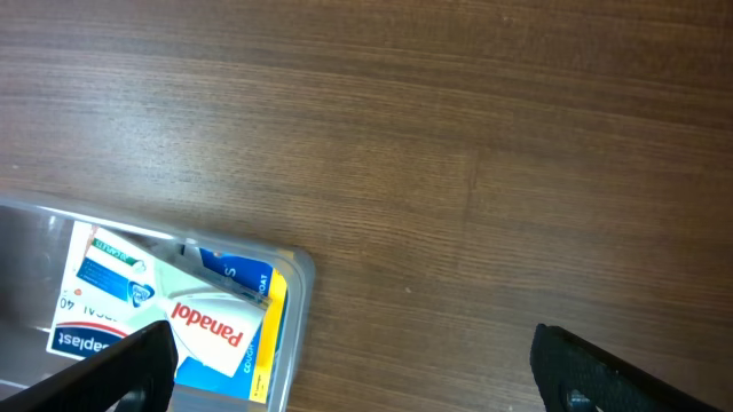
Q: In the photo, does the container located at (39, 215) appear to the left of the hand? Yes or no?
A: Yes.
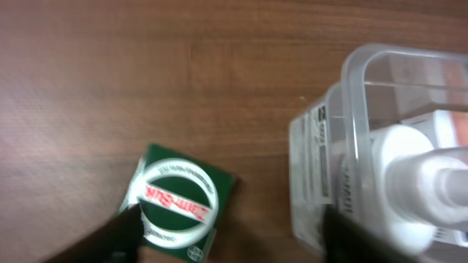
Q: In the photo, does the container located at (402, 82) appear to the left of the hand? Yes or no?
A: No.
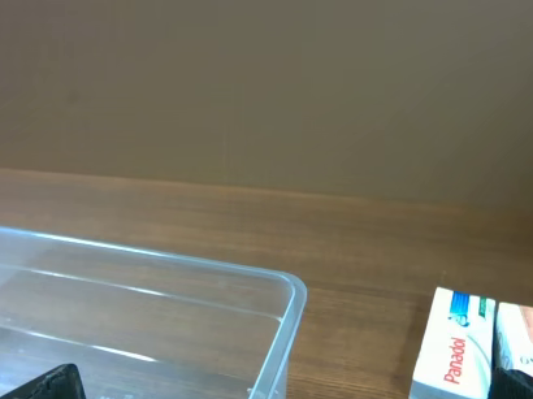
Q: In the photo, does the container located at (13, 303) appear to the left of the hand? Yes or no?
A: Yes.
